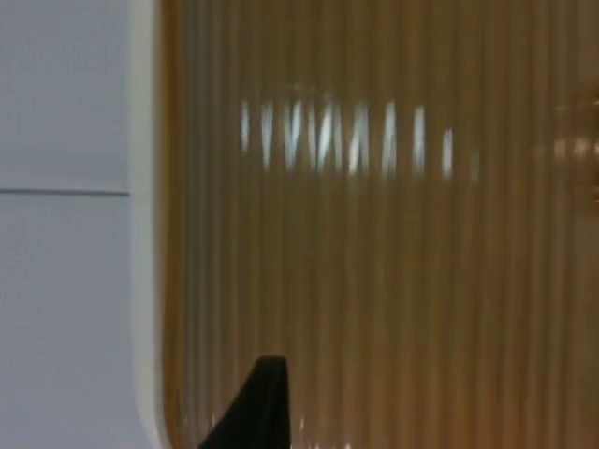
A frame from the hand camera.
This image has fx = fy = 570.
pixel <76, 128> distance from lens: 47 centimeters
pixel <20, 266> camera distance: 47 centimeters
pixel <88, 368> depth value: 52 centimeters
